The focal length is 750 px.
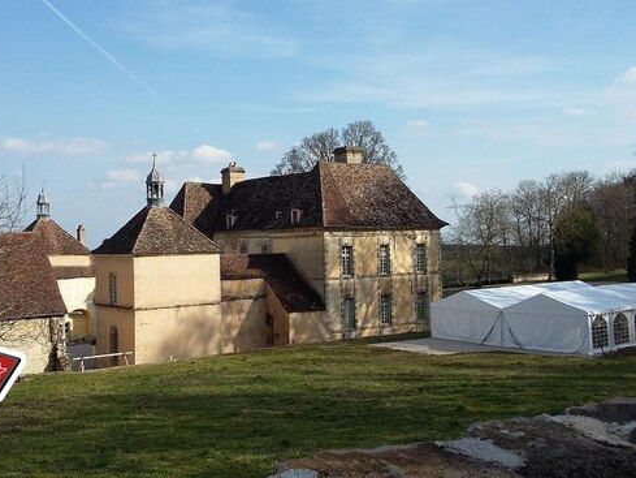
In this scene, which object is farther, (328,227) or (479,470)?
(328,227)

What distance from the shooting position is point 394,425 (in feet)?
39.1

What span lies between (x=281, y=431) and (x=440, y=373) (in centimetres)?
815

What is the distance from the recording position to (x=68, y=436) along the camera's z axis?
1154 cm

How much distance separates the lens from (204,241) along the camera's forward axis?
3067 cm

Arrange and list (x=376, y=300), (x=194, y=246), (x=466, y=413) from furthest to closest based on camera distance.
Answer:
(x=376, y=300) → (x=194, y=246) → (x=466, y=413)

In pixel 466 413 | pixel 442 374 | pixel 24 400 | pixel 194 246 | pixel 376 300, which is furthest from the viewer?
pixel 376 300

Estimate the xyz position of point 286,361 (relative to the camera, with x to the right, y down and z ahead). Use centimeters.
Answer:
(-96, 377, 2297)

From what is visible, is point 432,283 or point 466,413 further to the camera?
point 432,283

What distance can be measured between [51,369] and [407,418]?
15.7 metres

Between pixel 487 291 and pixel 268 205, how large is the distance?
13.2 meters

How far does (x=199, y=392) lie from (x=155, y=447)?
5.69m

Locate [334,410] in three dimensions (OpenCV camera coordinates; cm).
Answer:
(30, 309, 1347)

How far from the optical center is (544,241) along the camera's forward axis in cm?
5997

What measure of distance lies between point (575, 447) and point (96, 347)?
2351cm

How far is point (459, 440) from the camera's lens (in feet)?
33.5

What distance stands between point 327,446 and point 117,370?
14.5 metres

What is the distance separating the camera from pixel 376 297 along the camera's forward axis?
35.8 m

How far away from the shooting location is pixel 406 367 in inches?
797

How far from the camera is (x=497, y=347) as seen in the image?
1021 inches

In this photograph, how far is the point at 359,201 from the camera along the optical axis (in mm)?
36277

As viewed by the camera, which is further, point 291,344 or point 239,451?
point 291,344

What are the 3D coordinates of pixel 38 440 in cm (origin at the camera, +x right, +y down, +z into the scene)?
(-429, 310, 1125)
